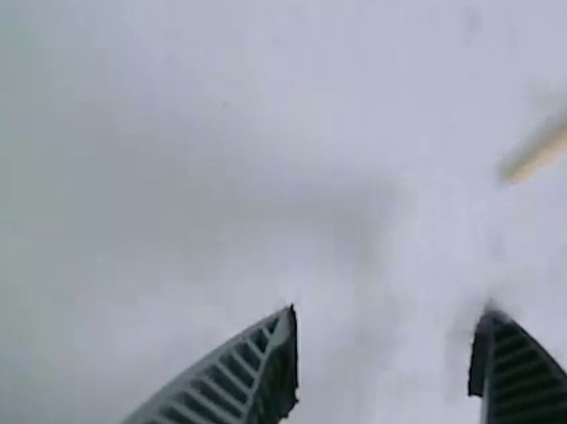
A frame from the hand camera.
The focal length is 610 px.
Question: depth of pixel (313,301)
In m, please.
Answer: 0.164 m

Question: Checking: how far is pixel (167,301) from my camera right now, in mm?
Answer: 171 mm

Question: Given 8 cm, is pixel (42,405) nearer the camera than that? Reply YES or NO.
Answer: NO

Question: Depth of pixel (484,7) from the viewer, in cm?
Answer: 14.5 cm

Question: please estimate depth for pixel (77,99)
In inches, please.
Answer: 6.6 in

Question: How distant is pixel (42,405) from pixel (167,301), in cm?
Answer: 5.1 cm

